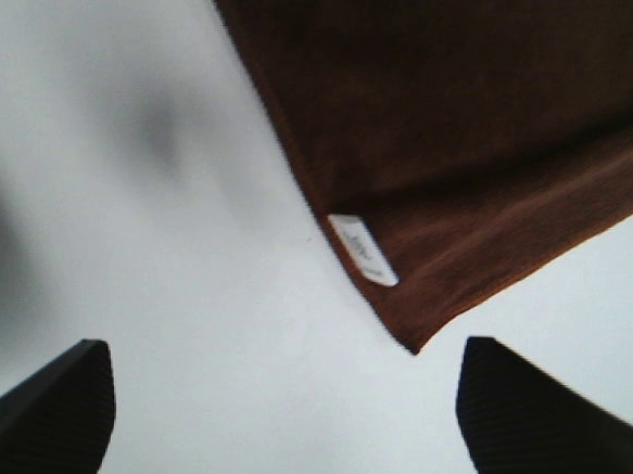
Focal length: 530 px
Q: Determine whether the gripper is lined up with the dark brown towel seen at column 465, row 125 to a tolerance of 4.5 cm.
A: Nope.
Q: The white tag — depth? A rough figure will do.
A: 21 cm.
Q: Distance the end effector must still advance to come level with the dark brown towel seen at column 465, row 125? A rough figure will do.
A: 9 cm.
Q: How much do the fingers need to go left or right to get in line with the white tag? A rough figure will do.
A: 3 cm right.
